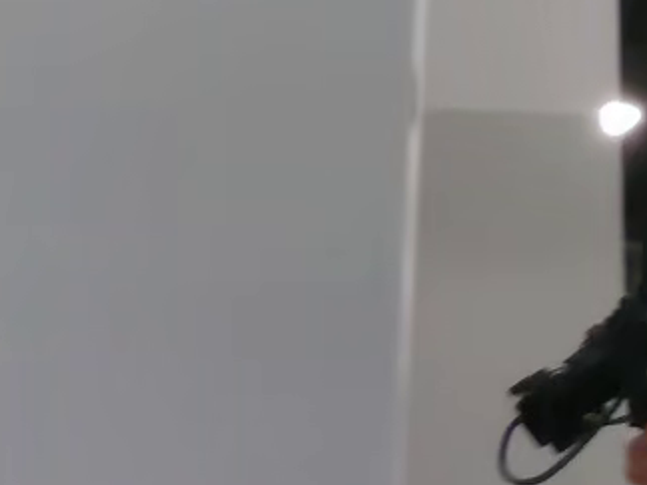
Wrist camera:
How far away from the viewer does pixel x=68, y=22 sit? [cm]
Pixel x=68, y=22 sits about 97.0cm away.

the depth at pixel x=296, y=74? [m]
Looks like 0.941m.

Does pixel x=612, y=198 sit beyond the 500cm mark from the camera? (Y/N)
N

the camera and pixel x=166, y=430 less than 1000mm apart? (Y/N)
Y

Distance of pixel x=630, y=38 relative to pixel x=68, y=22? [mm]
Just about 4539mm.

